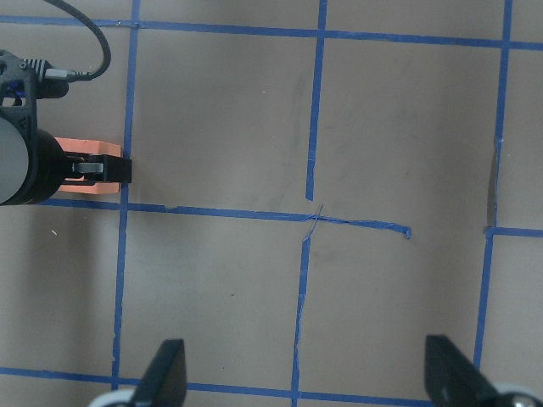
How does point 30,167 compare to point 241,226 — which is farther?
point 241,226

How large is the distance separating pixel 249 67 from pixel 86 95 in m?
0.216

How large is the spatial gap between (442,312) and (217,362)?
30.3 cm

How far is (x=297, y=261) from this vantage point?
0.515 metres

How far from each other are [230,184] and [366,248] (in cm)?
19.5

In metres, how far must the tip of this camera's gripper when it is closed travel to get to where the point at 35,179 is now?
0.281

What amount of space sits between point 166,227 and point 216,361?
190 millimetres

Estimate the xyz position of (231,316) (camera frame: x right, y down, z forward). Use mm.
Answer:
(-55, 148, 521)

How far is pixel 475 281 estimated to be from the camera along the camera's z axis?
20.11 inches

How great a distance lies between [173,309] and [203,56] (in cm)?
33.3

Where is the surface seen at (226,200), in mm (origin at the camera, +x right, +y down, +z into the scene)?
(-59, -6, 514)

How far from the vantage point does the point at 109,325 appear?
52.6cm

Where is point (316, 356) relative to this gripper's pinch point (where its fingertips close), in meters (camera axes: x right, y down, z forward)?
(0.045, 0.143, 0.360)

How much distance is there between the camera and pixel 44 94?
0.350 m

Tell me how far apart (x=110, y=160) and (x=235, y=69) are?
210 millimetres

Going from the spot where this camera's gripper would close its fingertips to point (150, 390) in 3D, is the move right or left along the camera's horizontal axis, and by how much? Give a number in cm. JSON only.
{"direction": "left", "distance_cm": 4.7}

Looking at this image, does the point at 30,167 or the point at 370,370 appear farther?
the point at 370,370

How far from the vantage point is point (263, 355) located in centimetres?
52.2

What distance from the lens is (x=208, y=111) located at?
51.0 cm

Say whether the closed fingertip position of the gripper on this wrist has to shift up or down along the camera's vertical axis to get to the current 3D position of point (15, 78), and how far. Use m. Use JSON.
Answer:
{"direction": "up", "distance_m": 0.163}

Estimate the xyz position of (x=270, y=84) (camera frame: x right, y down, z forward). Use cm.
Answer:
(-0.3, -15.5, 50.6)

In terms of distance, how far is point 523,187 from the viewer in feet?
1.652

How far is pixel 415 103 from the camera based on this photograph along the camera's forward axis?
50.2cm

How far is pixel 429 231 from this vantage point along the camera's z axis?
1.671 feet

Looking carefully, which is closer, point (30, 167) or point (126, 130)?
point (30, 167)
